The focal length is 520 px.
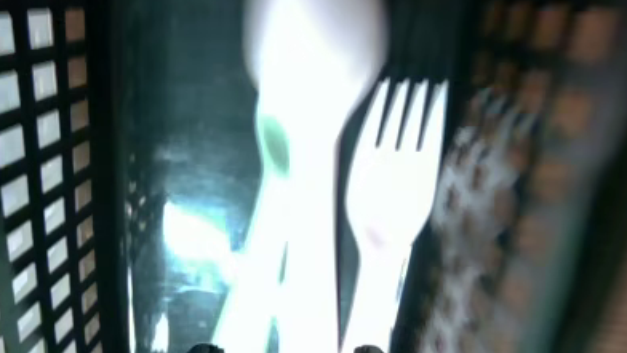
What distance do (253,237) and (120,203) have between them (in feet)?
0.153

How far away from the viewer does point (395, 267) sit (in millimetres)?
172

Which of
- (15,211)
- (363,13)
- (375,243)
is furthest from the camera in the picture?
(375,243)

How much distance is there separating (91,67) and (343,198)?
0.278ft

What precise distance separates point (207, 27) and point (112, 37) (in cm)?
2.9

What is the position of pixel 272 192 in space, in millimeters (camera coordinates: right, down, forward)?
(-13, 5, 162)

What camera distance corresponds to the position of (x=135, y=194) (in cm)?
17.3

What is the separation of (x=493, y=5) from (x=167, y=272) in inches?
5.35

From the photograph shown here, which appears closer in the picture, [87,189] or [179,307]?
[87,189]

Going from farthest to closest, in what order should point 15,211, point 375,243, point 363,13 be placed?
point 375,243 → point 363,13 → point 15,211

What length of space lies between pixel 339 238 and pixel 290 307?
0.029 meters

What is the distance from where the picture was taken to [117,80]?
0.521 feet

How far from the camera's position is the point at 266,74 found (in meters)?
0.145

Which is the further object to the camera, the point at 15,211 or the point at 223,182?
the point at 223,182

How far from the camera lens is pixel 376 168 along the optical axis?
0.532 ft

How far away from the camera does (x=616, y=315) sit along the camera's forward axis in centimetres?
18.3

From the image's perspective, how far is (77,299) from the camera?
154mm

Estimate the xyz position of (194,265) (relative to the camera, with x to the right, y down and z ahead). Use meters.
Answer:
(-0.043, 0.032, 0.182)

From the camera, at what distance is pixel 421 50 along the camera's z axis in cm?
15.2

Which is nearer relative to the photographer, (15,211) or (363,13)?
(15,211)

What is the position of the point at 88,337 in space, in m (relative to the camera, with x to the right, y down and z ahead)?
(-0.074, 0.053, 0.165)

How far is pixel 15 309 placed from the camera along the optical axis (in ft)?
0.395

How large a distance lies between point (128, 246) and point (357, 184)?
0.084 m
